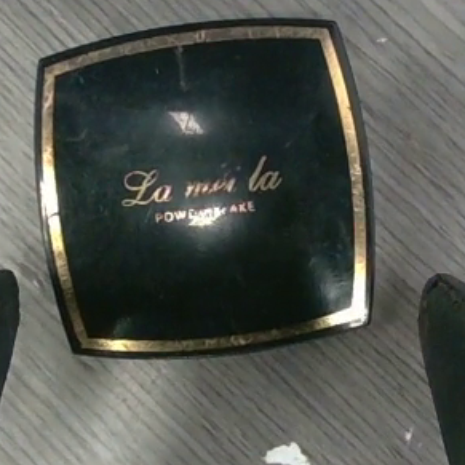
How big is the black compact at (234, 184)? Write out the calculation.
Real size ~ 6.6 cm
Edge pixels: (40, 206), (367, 170)
Size in the image = sqrt((367 - 40)**2 + (206 - 170)**2) = 329 px
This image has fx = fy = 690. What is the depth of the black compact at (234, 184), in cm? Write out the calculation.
Depth = focal length * real size / size in the image = 690 * 6.6 / 329 = 13.8 cm
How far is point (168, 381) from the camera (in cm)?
15.7
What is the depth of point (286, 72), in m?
0.14
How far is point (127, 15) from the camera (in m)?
0.16
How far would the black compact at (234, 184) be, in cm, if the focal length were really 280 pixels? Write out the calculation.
Depth = focal length * real size / size in the image = 280 * 6.6 / 329 = 5.6 cm
